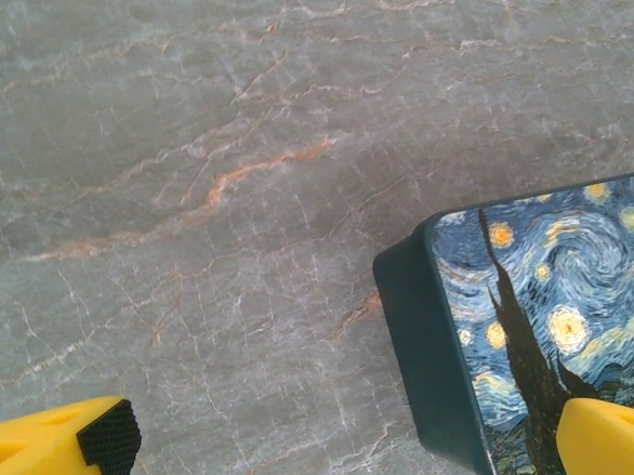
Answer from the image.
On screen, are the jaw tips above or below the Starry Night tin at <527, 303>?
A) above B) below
B
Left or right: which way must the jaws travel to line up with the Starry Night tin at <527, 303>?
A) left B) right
B
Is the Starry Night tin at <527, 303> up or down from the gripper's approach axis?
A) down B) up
A
